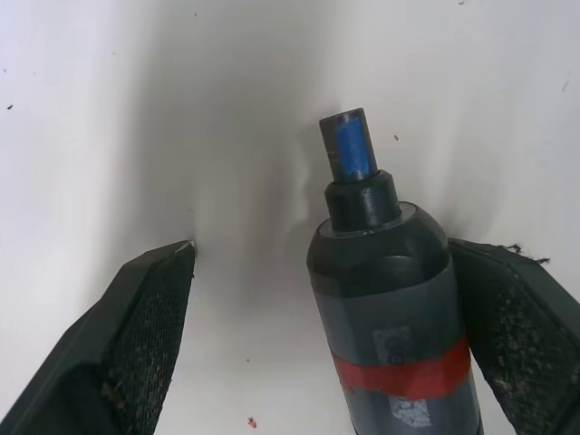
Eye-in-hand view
> Which of pixel (138, 312) and pixel (213, 47) is the camera farther from?
Probably pixel (213, 47).
> Depth to pixel (207, 195), please. Report lengths in cm.
Close to 9.9 cm.
> Report the depth value at pixel (257, 94). Report lengths in cm.
9.2 cm.
> Can you tell how far pixel (79, 95) is from the camera? Report lengths in cm.
Depth: 9.2 cm.
> What's the distance from my viewpoint to pixel (320, 246)? Report lengths in cm.
It's 8.3 cm away.
